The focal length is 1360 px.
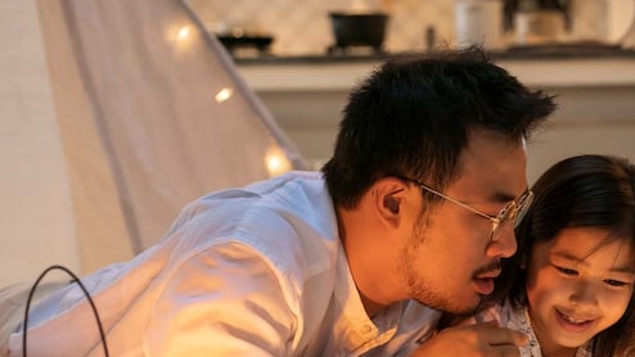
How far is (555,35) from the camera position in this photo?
470 cm

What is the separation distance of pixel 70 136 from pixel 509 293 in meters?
1.48

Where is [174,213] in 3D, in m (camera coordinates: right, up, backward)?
(-0.33, -0.08, -3.15)

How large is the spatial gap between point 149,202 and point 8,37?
533mm

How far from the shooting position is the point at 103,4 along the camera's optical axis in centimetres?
309

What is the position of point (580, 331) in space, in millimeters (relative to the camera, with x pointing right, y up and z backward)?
(378, -221, -1925)

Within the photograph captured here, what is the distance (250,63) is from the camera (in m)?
4.58

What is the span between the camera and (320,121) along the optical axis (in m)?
4.52

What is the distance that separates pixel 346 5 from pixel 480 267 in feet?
14.3

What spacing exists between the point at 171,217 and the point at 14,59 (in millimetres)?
552

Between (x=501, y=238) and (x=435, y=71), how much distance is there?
0.80 feet

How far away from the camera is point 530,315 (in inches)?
80.3

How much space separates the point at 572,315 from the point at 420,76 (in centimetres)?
42

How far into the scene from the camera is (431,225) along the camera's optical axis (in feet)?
5.76

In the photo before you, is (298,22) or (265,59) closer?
(265,59)

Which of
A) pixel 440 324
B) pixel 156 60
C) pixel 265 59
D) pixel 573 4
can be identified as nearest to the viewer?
pixel 440 324

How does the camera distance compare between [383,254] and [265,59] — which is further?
[265,59]

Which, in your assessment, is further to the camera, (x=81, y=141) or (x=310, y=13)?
(x=310, y=13)

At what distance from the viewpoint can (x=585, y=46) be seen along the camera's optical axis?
174 inches

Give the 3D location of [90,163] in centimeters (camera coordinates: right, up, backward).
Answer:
(-53, 3, -321)

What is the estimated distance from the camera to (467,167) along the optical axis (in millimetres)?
1744

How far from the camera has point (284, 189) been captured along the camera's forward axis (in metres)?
1.86

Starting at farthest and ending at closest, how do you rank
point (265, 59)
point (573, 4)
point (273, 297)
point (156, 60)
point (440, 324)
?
point (573, 4) → point (265, 59) → point (156, 60) → point (440, 324) → point (273, 297)
